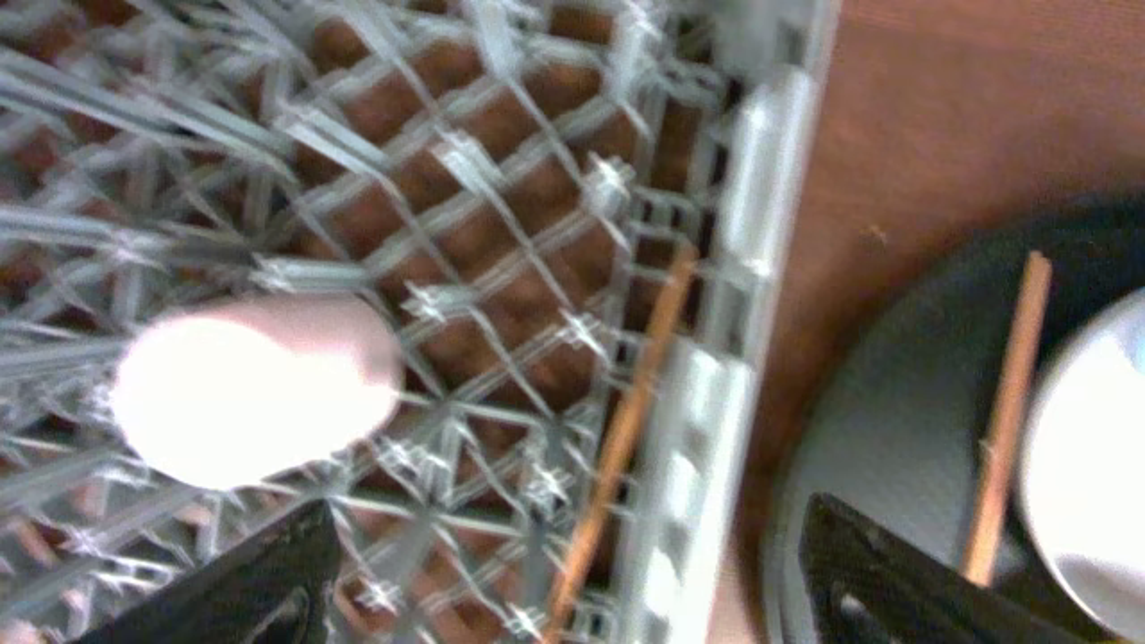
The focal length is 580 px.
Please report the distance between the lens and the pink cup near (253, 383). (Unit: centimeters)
18.3 cm or so.
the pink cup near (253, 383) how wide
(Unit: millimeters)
Best guess: 60 mm.
